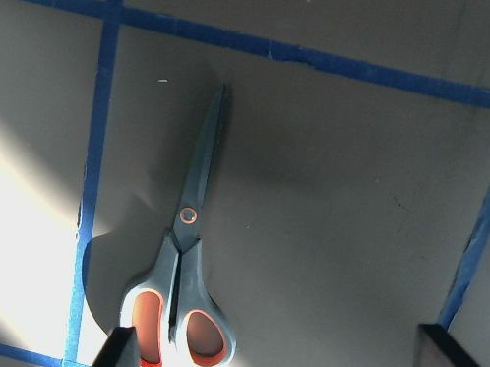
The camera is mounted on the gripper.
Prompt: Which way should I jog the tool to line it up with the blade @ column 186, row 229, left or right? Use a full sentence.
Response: Aligning the TCP with the blade @ column 186, row 229 requires a shift to the left.

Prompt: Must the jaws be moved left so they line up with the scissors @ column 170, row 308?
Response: Yes.

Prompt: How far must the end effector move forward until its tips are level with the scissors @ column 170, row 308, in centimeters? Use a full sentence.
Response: Along the gripper's pointing direction, the scissors @ column 170, row 308 lies ahead of the fingertips by 13.0 centimeters.

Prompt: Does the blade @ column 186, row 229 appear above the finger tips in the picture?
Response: Yes.

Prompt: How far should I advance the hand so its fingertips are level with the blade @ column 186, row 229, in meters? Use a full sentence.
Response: The along-axis distance from the fingertips to the blade @ column 186, row 229 works out to 0.129 meters.

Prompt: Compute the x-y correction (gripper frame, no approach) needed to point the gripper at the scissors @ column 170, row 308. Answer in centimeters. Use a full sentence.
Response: The alignment correction needed for the scissors @ column 170, row 308 in the gripper's frame is 6.1 centimeters left and 4.7 centimeters down.

